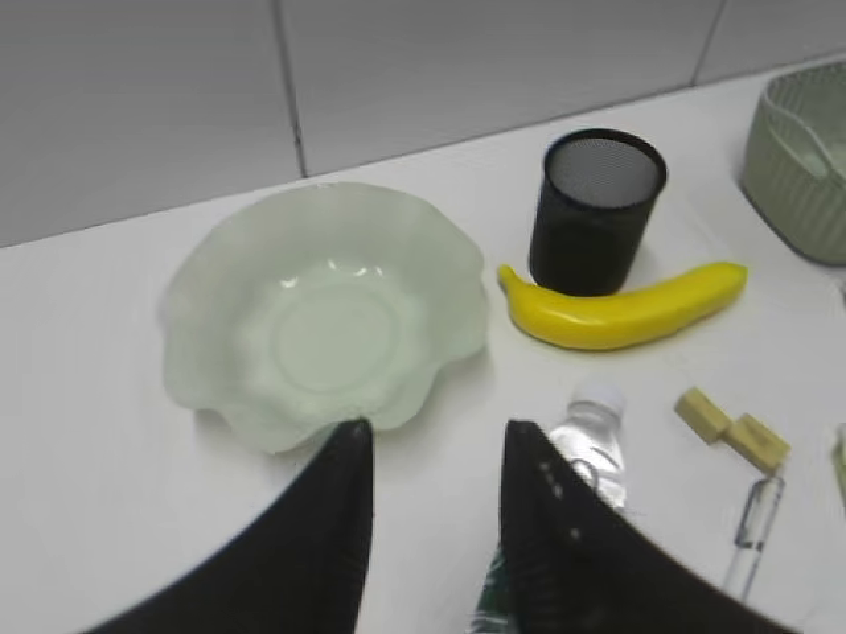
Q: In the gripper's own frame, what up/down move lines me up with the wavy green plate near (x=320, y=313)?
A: You'd move 0.110 metres down.
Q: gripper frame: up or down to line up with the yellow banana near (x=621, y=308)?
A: Go down.
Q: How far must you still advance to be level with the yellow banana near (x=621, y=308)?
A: Looks like 0.308 metres.
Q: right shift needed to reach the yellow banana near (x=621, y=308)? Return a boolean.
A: True
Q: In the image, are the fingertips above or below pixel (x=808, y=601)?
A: In the image, the fingertips are above pixel (x=808, y=601).
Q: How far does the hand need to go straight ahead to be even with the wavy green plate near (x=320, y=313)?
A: 0.342 metres from the fingertips.
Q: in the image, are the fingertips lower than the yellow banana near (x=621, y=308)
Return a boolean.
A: True.
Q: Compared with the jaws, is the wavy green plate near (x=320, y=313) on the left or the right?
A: Left, I think.
